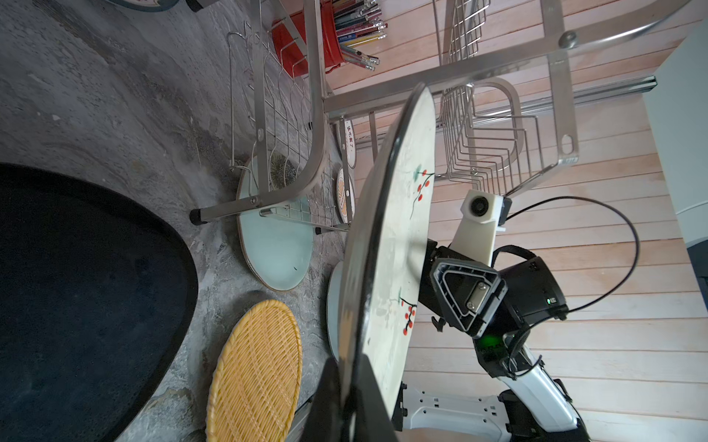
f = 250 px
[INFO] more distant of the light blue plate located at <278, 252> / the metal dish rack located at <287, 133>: the metal dish rack
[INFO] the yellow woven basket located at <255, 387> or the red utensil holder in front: the yellow woven basket
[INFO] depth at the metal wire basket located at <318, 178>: 22 centimetres
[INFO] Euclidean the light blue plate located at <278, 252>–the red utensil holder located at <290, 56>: 34 centimetres
